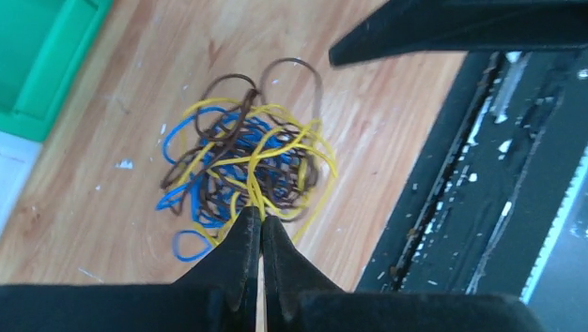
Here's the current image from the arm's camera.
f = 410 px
How far is the spot at pixel (212,42) to the spot at pixel (332,207)?
A: 173 mm B: 119 mm
Answer: A
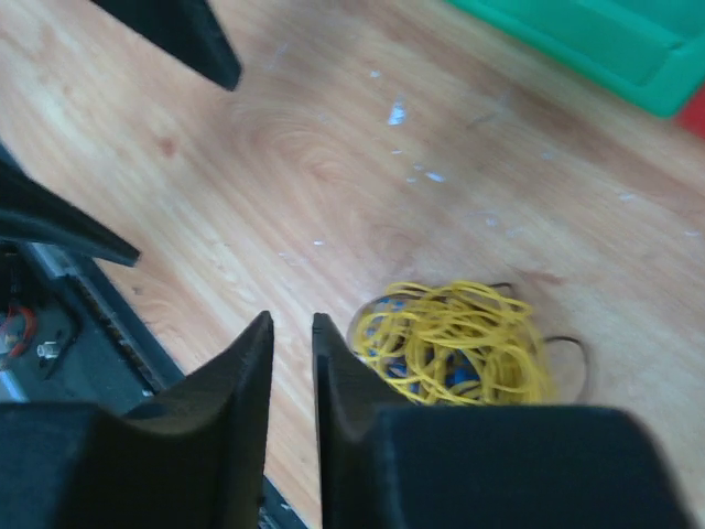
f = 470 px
How far is the spot at pixel (308,88) to the spot at pixel (431,212)?
A: 60 mm B: 199 mm C: 109 mm D: 33 mm
Answer: C
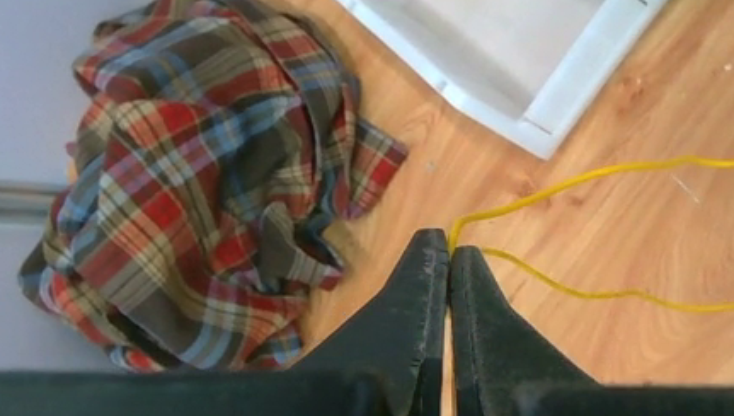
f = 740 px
How far is the spot at pixel (5,14) to the spot at pixel (263,116)?
A: 262 mm B: 91 mm C: 155 mm
Answer: A
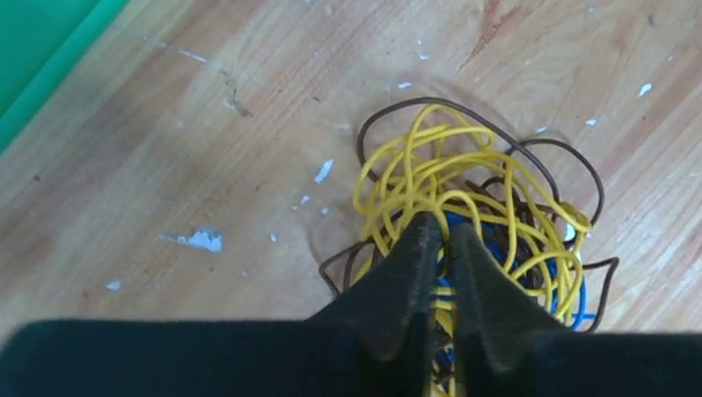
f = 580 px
How far is the spot at pixel (216,45) to the spot at pixel (158,82)?
A: 33 mm B: 19 mm
Answer: B
